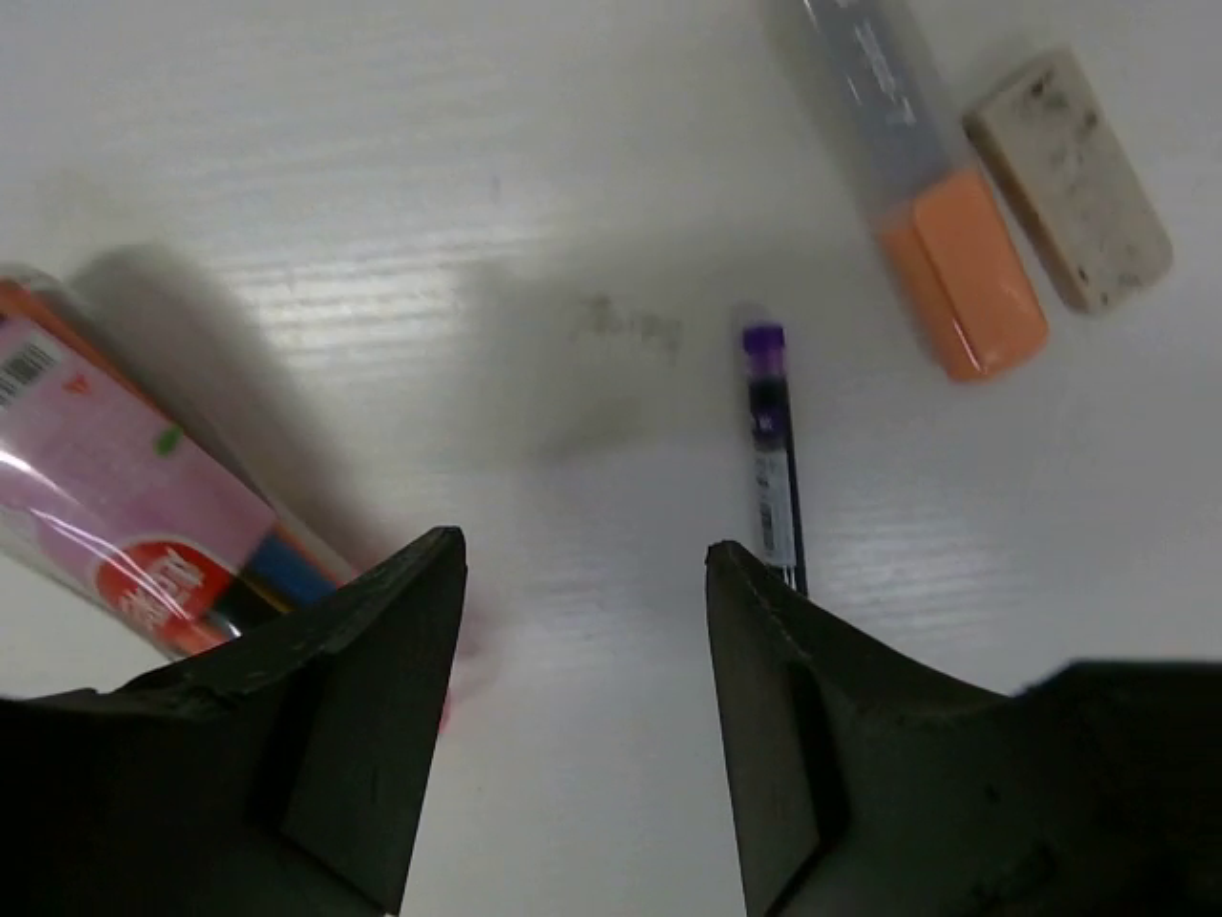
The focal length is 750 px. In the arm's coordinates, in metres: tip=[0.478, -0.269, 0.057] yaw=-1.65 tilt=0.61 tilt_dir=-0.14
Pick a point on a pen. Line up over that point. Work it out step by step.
Pen: at (760, 339)
Going straight down, the gripper lands at: (580, 492)
Offset right in the picture ≈ 0.041 m
Offset up in the picture ≈ 0.038 m
Picture right, in the arm's axes = (cos(yaw), sin(yaw)) = (cos(-1.65), sin(-1.65)) = (-0.079, -0.997)
Picture up, in the arm's axes = (-sin(yaw), cos(yaw)) = (0.997, -0.079)
Move = offset right * picture right + offset up * picture up = 0.041 * (-0.079, -0.997) + 0.038 * (0.997, -0.079) = (0.035, -0.044) m
New position = tip + move = (0.478, -0.269) + (0.035, -0.044) = (0.513, -0.313) m
Distance to move = sqrt(0.035^2 + (-0.044)^2) = 0.056 m
Already lined up (within 0.02 m)? 0.056 >= 0.02, so no
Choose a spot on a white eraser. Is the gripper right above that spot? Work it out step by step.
White eraser: at (1041, 132)
Going straight down, the gripper lands at: (580, 492)
Offset right in the picture ≈ 0.094 m
Offset up in the picture ≈ 0.082 m
Picture right, in the arm's axes = (cos(yaw), sin(yaw)) = (cos(-1.65), sin(-1.65)) = (-0.079, -0.997)
Picture up, in the arm's axes = (-sin(yaw), cos(yaw)) = (0.997, -0.079)
Move = offset right * picture right + offset up * picture up = 0.094 * (-0.079, -0.997) + 0.082 * (0.997, -0.079) = (0.074, -0.100) m
New position = tip + move = (0.478, -0.269) + (0.074, -0.100) = (0.552, -0.369) m
Distance to move = sqrt(0.074^2 + (-0.100)^2) = 0.124 m
Lined up (within 0.02 m)? 0.124 >= 0.02, so no
